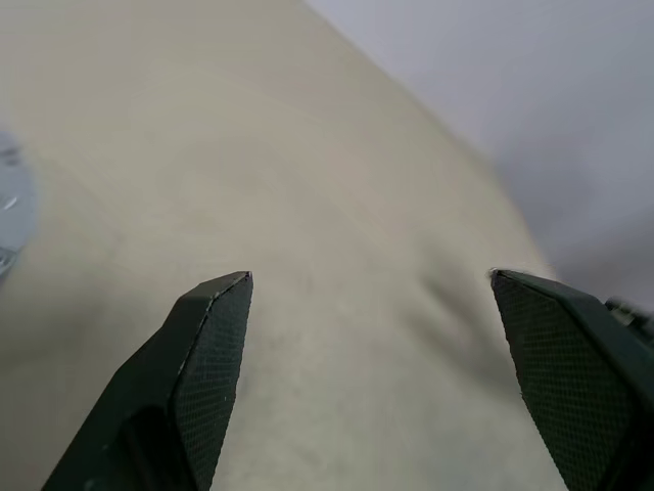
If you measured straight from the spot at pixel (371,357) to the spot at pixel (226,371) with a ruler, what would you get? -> about 0.159 meters
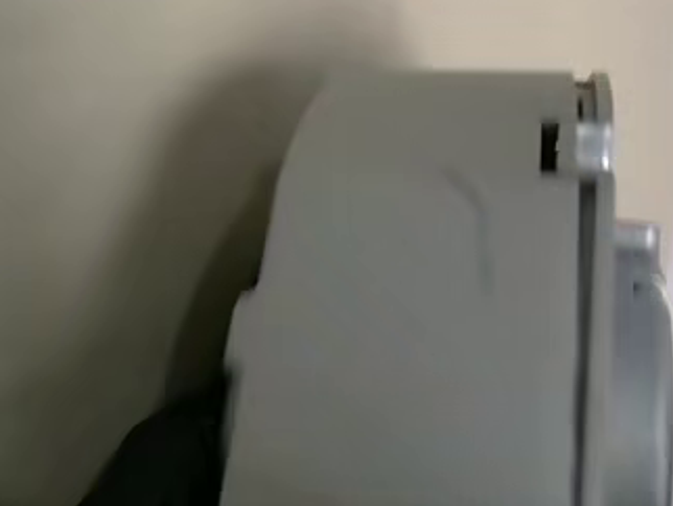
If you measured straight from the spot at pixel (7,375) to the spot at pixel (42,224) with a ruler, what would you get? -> about 0.013 meters
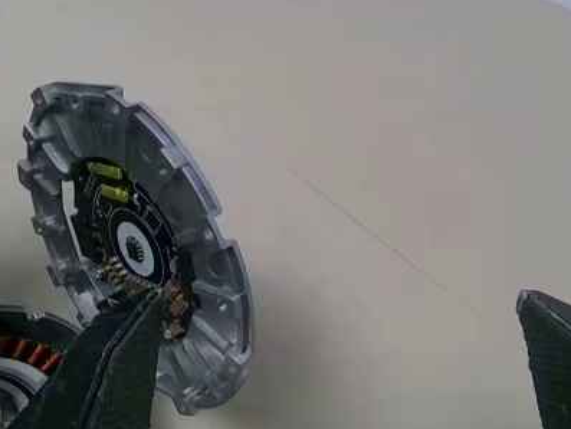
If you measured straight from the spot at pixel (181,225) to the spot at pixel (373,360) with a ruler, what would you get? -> about 0.113 meters
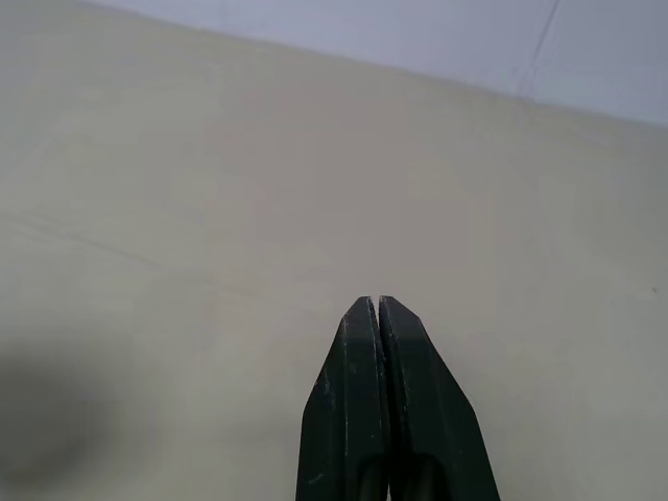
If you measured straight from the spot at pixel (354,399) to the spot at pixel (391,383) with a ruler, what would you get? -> about 0.009 meters
